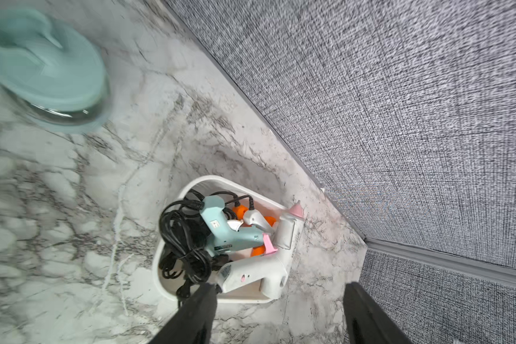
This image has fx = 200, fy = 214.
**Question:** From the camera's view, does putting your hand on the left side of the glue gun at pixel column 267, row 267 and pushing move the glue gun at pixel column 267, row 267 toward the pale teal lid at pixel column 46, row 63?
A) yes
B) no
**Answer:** B) no

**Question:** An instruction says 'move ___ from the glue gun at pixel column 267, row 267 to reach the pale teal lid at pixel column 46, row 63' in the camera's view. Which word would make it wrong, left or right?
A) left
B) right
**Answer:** B) right

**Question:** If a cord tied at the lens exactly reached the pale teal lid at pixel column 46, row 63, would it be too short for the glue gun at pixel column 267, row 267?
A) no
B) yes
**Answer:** B) yes

